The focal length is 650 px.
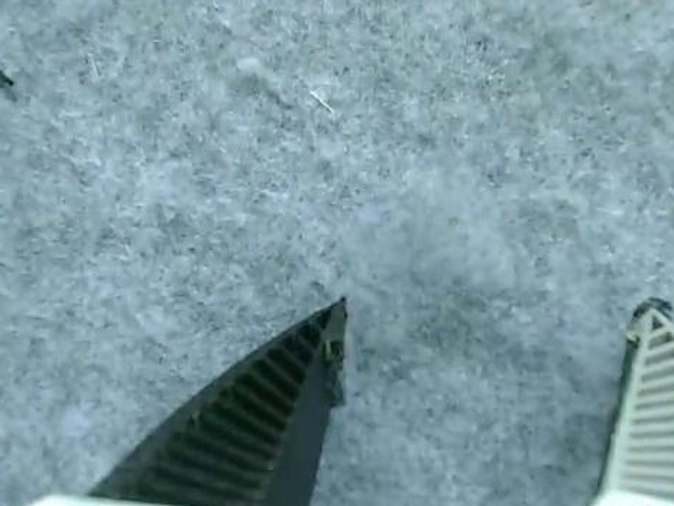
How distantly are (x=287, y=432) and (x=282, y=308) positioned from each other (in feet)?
0.13

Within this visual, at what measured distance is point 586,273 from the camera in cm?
12.6

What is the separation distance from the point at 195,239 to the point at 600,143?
0.08 metres

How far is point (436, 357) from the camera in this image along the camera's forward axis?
131 millimetres

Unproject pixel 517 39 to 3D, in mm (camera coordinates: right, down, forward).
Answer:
(36, -43, 127)

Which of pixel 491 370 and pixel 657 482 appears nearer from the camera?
pixel 657 482

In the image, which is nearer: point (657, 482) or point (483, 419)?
point (657, 482)

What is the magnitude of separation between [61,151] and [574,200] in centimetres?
10.7

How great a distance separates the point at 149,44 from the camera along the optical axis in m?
0.14

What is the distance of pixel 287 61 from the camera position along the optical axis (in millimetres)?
134

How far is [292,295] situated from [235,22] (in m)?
0.06

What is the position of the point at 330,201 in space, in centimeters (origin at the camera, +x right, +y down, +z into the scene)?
(-0.1, -1.1, 13.3)

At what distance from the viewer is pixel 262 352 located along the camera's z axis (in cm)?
11.4

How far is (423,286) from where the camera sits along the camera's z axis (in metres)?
0.13

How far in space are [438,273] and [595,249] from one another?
0.03 m

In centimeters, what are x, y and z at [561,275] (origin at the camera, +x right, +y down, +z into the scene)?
(4.4, 0.4, 12.7)

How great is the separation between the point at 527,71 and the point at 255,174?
59mm

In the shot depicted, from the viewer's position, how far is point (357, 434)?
13.4cm

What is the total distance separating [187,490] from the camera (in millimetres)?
89

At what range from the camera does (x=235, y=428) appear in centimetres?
10.0
